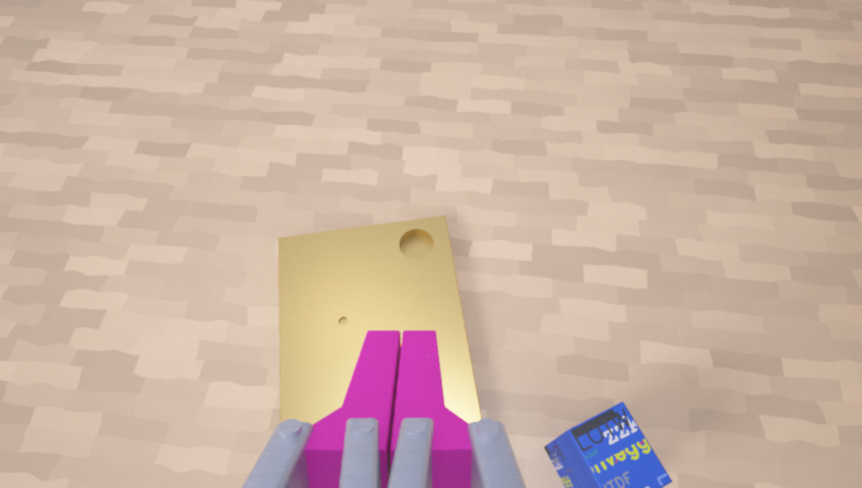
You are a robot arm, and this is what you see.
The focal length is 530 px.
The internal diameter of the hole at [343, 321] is 0.6 cm.
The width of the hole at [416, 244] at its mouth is 2.4 cm.
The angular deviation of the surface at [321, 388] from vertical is 90°.
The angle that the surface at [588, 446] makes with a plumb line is 90°.
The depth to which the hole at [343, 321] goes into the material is 0.3 cm.
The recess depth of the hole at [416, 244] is 1.0 cm.
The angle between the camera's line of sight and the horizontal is 63°.
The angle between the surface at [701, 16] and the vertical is 90°.
